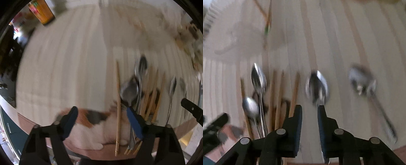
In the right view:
- What is the distance between the camera and the spot at <332, 58> in centimeters? Return JSON.
- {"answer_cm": 18.3}
- depth of the spot at <315, 157>
(in centimeters) Return JSON.
- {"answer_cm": 17.0}
- Measure how far the spot at <395, 38> and the spot at <332, 58> are from each other. (in centimeters) Return JSON.
- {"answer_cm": 12.6}
- how far away is the spot at <337, 50> from the camera in this shot
(in centimeters) Return JSON.
- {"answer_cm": 18.2}
- Range to the spot at <281, 76> in centimeters? Return JSON.
- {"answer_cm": 20.2}
- Not the pixel distance, the real one: how far is the spot at <315, 157> from the spot at <281, 76> in centimeters? Return JSON.
- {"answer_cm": 15.1}
